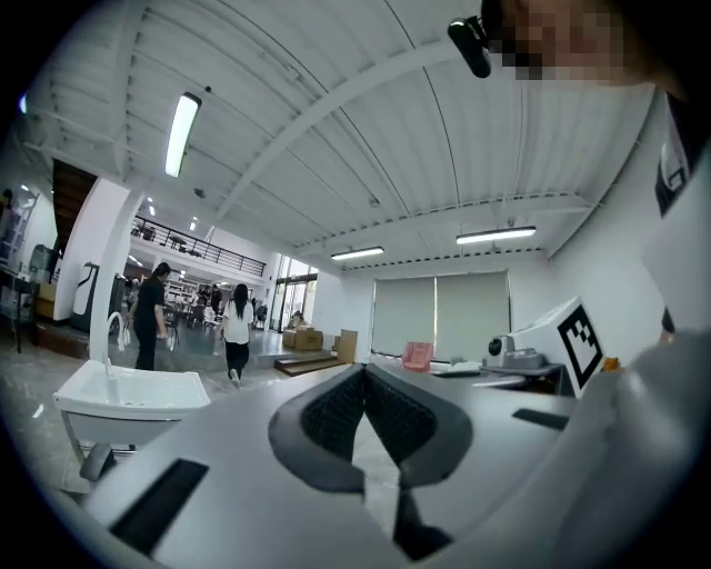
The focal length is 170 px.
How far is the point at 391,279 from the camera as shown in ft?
15.19

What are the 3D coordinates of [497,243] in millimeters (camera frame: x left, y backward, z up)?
(-2817, -2787, 798)

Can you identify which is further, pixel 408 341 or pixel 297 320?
pixel 297 320

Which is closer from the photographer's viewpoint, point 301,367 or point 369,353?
point 301,367

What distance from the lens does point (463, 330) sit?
347.1cm

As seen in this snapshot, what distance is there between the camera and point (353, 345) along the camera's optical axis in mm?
4694

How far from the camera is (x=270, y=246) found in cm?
336.3

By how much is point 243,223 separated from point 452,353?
534.7 cm

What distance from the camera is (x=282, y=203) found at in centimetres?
232.5

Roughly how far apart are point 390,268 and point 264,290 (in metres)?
4.56

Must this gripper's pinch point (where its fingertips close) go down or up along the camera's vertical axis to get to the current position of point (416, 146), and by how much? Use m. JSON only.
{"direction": "up", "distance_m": 1.381}

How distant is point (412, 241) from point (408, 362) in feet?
8.66

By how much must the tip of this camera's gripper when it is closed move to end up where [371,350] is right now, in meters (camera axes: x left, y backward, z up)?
(-0.364, -4.399, -1.848)

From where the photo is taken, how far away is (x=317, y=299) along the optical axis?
5.83m

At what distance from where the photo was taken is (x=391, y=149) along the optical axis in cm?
138.3

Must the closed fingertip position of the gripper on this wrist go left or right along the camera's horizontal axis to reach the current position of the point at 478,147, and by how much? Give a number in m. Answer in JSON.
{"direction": "right", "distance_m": 1.151}

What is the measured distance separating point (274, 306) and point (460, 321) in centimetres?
584.6

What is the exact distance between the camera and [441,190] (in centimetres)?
181.9

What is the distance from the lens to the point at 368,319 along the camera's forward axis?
469.4cm

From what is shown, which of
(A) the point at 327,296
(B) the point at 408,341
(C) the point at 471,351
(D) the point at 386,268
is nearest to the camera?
(C) the point at 471,351

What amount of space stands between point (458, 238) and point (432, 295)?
6.953 feet

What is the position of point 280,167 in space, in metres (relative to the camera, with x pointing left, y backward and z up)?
(0.918, -1.641, 1.370)

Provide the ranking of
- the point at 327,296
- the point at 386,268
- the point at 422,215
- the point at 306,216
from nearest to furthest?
1. the point at 422,215
2. the point at 306,216
3. the point at 386,268
4. the point at 327,296

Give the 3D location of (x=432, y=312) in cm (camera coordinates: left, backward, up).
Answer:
(-184.1, -391.8, -73.8)

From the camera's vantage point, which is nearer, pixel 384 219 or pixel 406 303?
pixel 384 219

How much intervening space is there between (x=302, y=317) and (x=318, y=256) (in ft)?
7.15

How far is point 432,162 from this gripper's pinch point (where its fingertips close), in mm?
2046
